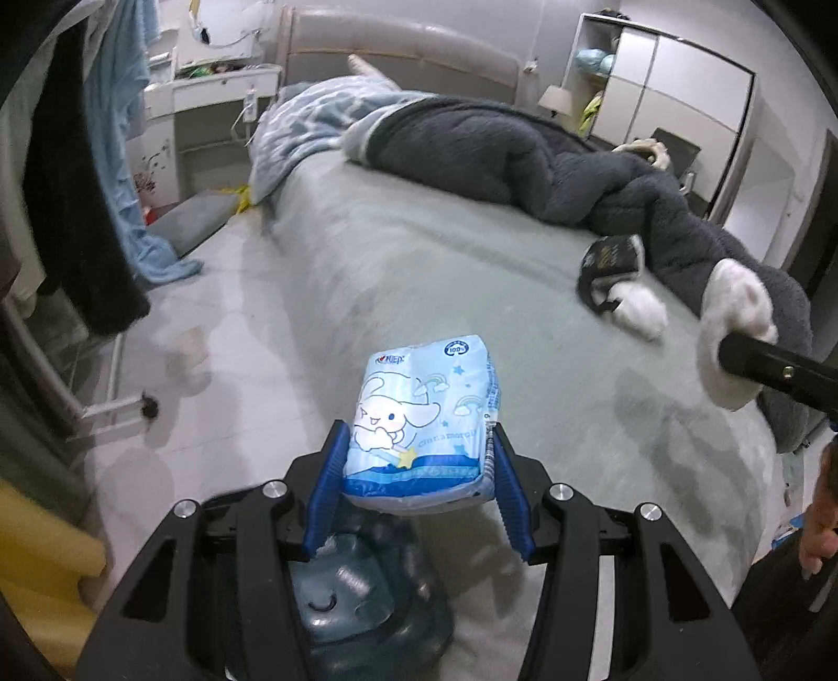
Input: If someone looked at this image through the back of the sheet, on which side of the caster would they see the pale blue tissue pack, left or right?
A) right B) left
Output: B
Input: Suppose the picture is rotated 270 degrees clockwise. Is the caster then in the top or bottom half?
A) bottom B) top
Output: A
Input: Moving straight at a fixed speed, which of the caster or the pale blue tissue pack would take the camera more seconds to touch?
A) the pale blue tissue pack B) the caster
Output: B
